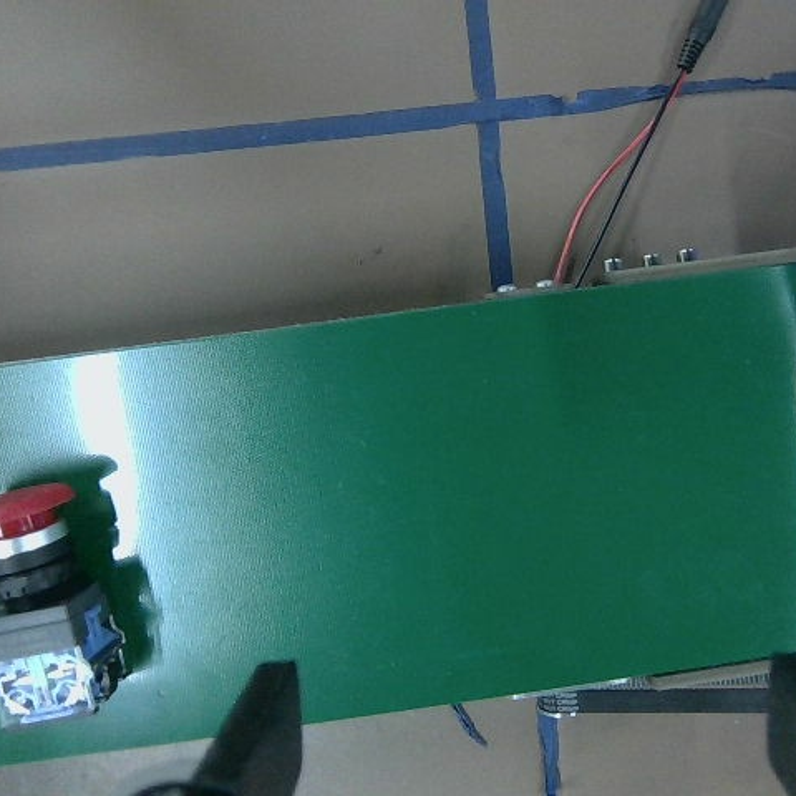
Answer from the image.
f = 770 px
(1) By how much, and which way, is the red-capped button located at [17, 513] off to the side of the gripper?
Solution: 17 cm to the left
